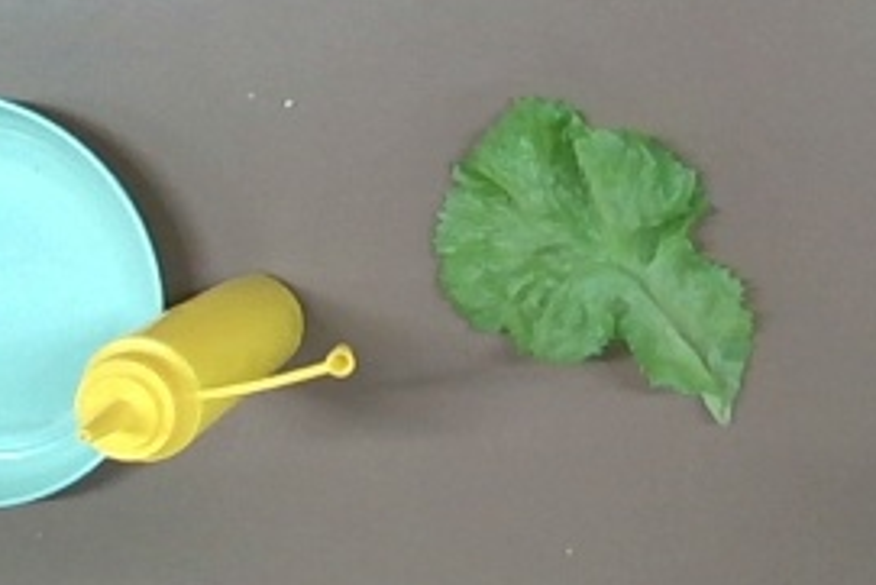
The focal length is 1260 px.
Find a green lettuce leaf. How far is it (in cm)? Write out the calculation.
Position in the image: (567, 250)
Edges: (448, 195), (744, 298)
Apparent size = √((744 − 448)² + (298 − 195)²) = 313 px
True size ≈ 14.2 cm
Distance from the camera = focal length × true size ÷ apparent size = 1260 × 14.2 ÷ 313 = 57.2 cm
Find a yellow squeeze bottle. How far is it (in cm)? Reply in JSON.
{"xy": [156, 386], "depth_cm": 44.4}
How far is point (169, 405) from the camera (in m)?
0.443
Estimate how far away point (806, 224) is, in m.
0.566
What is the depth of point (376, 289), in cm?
58.7
